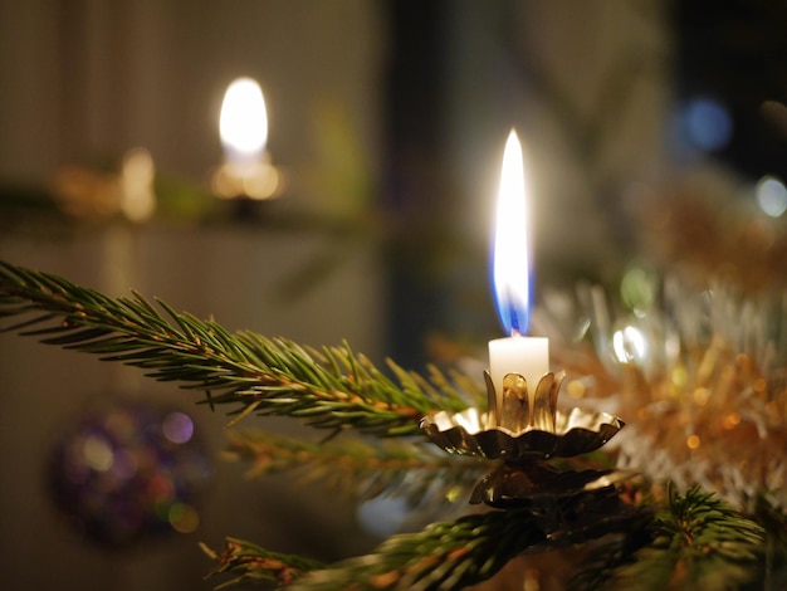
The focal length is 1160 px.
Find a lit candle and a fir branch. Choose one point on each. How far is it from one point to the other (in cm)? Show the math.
Lit candle: at (514, 283), depth ≈ 25.9 cm
Fir branch: at (358, 464), depth ≈ 29.8 cm
Gap in the image plane ≈ 5.9 cm
Depth gap = 29.8 - 25.9 = 3.9 cm
Distance = sqrt(gap in the image plane^2 + depth gap^2) = sqrt(5.9^2 + 3.9^2) = 7.1 cm
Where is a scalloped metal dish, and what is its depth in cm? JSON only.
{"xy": [522, 441], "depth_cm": 22.5}
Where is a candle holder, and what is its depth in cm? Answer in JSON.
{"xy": [527, 443], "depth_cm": 22.5}
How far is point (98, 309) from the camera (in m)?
0.232
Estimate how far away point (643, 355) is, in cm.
30.0
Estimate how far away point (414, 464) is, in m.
0.289
